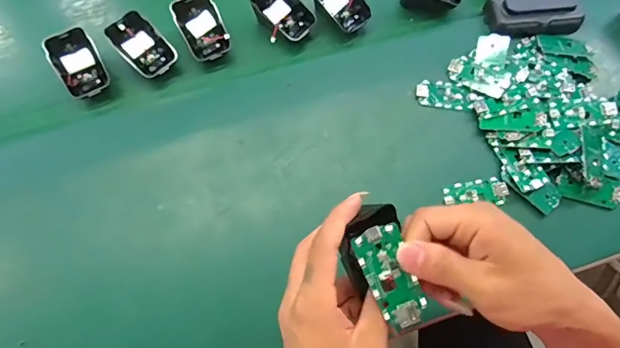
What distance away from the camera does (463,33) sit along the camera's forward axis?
1.720ft

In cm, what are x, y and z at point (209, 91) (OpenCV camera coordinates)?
(-11.0, -9.2, 51.9)

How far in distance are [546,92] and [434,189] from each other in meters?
0.16

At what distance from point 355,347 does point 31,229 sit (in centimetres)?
34.5

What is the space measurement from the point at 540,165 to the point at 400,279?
249 mm

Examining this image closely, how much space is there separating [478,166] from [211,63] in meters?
0.31

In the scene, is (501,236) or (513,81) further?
(513,81)

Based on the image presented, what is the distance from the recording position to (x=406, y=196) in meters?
0.46

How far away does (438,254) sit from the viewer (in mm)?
277

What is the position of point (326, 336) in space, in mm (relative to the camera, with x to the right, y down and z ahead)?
(10, 97, 272)

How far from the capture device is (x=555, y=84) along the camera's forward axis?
1.551 feet

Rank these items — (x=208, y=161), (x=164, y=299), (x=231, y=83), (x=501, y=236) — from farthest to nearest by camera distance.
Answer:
(x=231, y=83) > (x=208, y=161) > (x=164, y=299) > (x=501, y=236)

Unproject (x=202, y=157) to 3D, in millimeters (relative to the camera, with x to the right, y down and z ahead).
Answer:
(-108, -17, 476)

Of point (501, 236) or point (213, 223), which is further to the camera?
point (213, 223)

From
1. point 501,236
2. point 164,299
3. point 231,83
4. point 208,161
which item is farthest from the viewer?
point 231,83

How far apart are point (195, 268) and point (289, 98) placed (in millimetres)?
200

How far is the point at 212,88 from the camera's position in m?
0.52

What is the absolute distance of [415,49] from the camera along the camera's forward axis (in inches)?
20.20

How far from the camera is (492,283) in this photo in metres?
0.27

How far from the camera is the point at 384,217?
30.8 centimetres

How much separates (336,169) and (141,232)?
0.649 ft

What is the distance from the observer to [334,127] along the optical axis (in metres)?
0.48

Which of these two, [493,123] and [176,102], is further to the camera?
[176,102]
